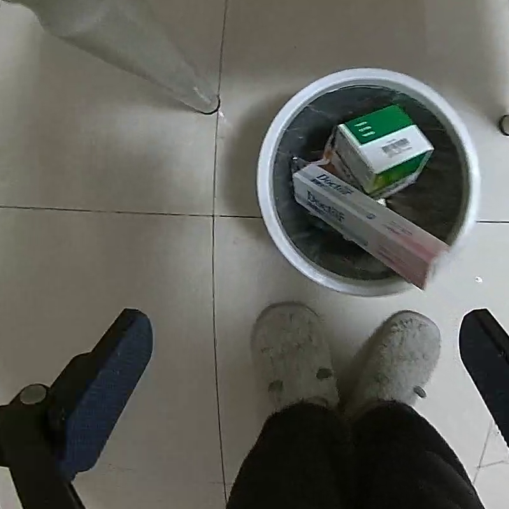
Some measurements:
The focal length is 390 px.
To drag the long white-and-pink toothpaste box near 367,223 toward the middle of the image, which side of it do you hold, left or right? left
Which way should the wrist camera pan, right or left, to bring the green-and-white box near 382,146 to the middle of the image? right
